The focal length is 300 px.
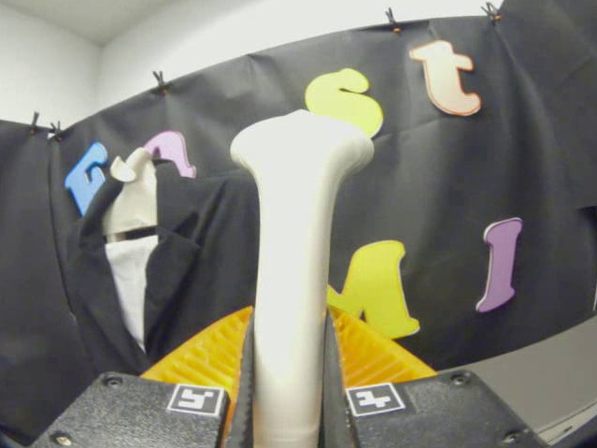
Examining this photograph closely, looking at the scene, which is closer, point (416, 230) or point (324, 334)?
point (324, 334)

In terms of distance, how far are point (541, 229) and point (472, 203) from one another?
240mm

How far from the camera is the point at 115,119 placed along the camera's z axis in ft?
2.959

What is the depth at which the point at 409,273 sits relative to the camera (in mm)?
692

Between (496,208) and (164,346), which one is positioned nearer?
(164,346)

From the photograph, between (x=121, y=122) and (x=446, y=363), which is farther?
(x=121, y=122)

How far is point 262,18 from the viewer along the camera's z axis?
45.52 inches

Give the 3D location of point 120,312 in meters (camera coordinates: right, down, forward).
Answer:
(-0.253, 0.157, 0.363)

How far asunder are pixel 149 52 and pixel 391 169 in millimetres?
1700

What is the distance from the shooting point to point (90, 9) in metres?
1.184

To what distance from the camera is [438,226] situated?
2.211 feet

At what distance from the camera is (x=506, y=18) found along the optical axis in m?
0.485

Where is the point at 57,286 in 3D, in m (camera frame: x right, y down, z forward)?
(-0.872, 0.304, 0.811)

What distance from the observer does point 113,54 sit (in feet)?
4.988

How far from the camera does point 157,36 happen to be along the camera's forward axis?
1.386 metres

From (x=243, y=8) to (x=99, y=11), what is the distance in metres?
1.250

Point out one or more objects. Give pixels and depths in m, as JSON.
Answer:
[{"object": "upright garment steamer", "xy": [292, 257], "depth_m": 0.126}]

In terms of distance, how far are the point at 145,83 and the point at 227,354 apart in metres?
1.834
